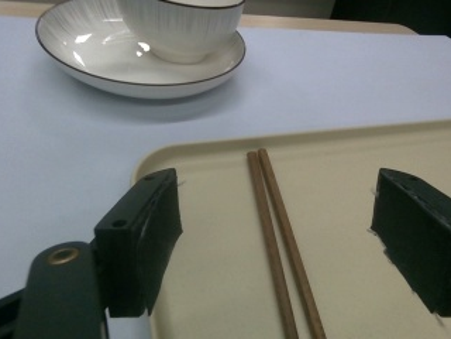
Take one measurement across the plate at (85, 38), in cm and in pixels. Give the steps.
Real size ≈ 16.4 cm
Opposite edges: (35, 27), (230, 77)
Apparent size = √((230 - 35)² + (77 - 27)²) = 201 px
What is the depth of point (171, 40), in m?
0.257
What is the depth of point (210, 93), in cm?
28.8
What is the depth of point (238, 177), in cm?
21.7
